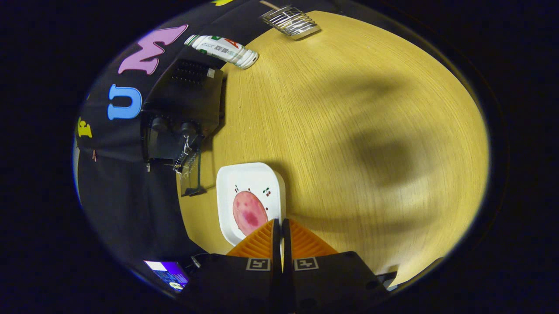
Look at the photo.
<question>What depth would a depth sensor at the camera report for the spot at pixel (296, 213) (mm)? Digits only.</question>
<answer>170</answer>
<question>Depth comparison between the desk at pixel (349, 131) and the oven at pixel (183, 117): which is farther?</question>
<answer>oven</answer>
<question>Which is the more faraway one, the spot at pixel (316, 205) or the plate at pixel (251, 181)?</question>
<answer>plate at pixel (251, 181)</answer>
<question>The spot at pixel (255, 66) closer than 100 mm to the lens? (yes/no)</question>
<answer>No</answer>
